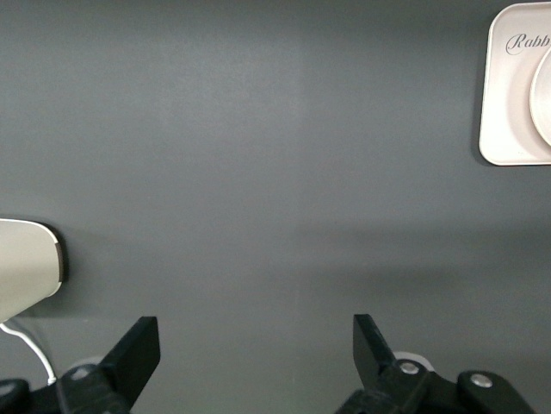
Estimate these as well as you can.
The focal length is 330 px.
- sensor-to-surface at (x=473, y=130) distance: 0.50 m.
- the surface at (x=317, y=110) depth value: 0.51 m.
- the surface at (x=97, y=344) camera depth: 0.61 m.
